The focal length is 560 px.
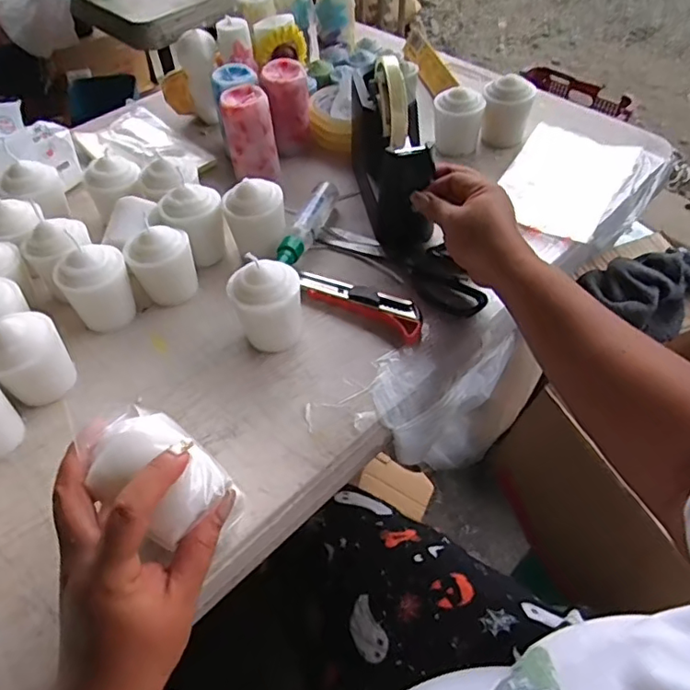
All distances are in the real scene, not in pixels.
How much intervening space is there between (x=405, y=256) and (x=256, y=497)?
0.281m

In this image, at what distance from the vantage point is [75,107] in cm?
149.1

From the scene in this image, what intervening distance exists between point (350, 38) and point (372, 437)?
0.586m

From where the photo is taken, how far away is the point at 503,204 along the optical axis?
45.7 centimetres

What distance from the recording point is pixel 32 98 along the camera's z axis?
132.3 cm

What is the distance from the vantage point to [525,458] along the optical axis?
1.878ft

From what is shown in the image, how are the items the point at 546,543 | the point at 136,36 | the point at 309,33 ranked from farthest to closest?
the point at 136,36
the point at 309,33
the point at 546,543

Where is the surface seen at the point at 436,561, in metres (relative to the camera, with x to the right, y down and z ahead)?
(0.081, 0.192, 0.493)

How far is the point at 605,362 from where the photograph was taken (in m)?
0.385

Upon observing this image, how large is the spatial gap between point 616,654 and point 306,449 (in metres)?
0.239

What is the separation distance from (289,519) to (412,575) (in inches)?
5.78

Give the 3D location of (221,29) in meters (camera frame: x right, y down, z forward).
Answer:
(-0.146, -0.372, 0.658)

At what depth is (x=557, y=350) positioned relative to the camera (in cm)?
41.0

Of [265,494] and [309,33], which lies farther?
[309,33]

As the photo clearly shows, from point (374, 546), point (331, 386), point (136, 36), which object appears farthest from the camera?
point (136, 36)

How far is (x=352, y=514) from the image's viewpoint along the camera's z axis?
1.816ft

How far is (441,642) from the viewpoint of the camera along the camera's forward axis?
1.414ft

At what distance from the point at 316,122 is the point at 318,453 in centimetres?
43.7

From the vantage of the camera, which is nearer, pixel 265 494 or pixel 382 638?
pixel 265 494

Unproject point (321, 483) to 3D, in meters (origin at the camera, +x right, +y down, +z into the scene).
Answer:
(-0.017, 0.102, 0.412)

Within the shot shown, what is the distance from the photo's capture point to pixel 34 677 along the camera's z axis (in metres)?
0.330

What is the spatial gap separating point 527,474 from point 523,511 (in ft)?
0.144

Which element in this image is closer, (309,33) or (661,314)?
(661,314)
